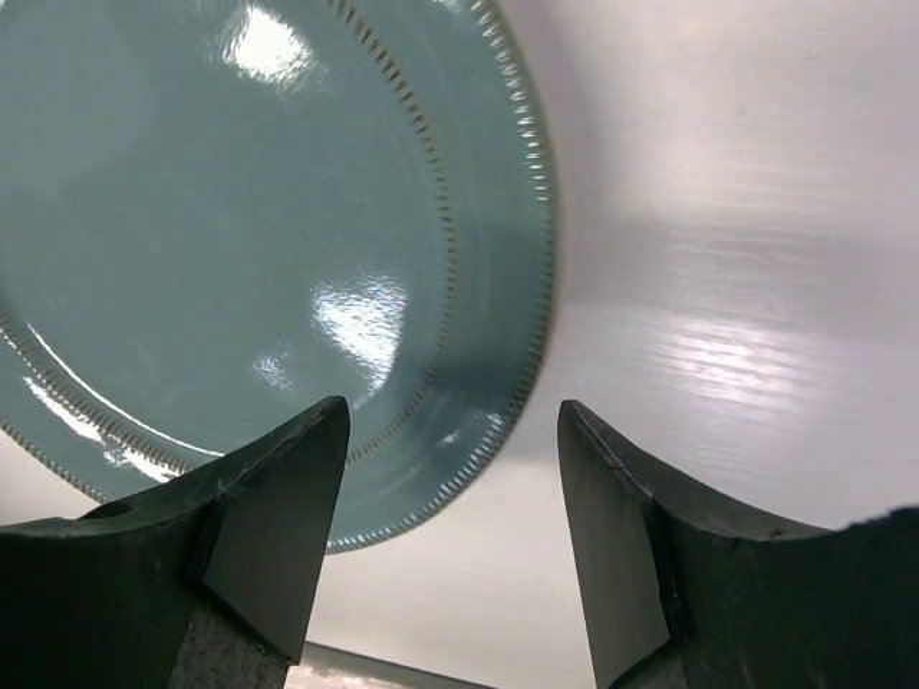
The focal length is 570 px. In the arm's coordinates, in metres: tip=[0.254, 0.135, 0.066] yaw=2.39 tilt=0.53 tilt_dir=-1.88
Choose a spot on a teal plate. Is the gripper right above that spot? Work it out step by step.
Teal plate: pixel (282, 204)
Where the gripper would land: (473, 373)
Offset right in the picture ≈ -0.061 m
Offset up in the picture ≈ 0.047 m
Picture right, in the arm's axes = (cos(yaw), sin(yaw)) = (cos(2.39), sin(2.39)) = (-0.731, 0.683)
Picture up, in the arm's axes = (-sin(yaw), cos(yaw)) = (-0.683, -0.731)
Move = offset right * picture right + offset up * picture up = -0.061 * (-0.731, 0.683) + 0.047 * (-0.683, -0.731) = (0.012, -0.076) m
Target = tip + move = (0.254, 0.135) + (0.012, -0.076) = (0.266, 0.059) m
Distance to move = sqrt(0.012^2 + (-0.076)^2) = 0.077 m
Lined up (within 0.02 m)? 0.077 >= 0.02, so no
